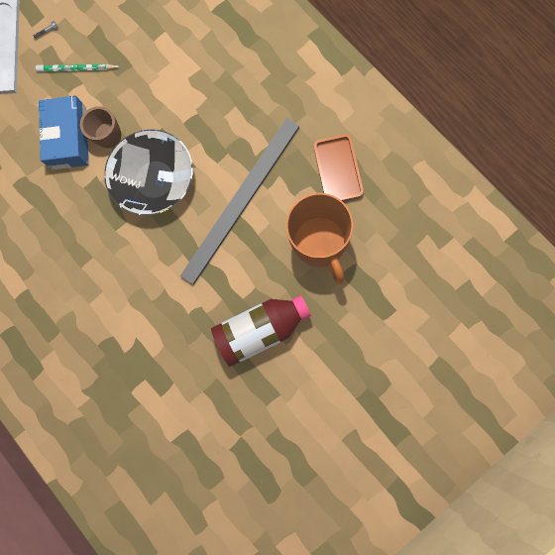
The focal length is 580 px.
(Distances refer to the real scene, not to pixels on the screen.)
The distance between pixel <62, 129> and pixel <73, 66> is 11.2 centimeters.
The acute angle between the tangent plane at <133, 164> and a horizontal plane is 40°.
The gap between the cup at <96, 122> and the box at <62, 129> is 0.6 centimeters.
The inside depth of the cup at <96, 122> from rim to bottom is 3.6 centimeters.
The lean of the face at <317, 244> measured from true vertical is 90°.
